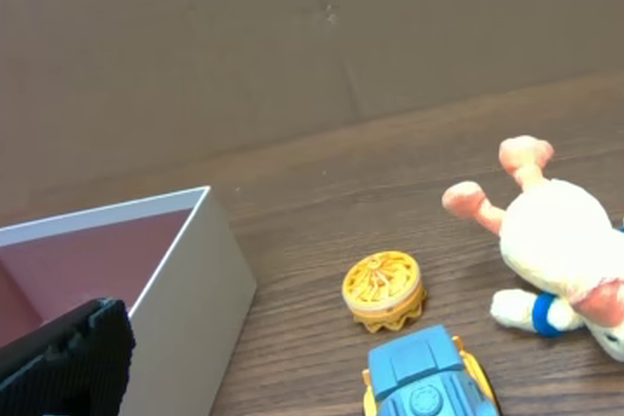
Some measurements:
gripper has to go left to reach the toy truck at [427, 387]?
Nope.
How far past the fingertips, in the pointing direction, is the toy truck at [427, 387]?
8.7 cm more.
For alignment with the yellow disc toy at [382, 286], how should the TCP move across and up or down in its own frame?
The gripper should go 0.6 cm left and 16.8 cm down.
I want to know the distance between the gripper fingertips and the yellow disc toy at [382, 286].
approx 26.8 cm
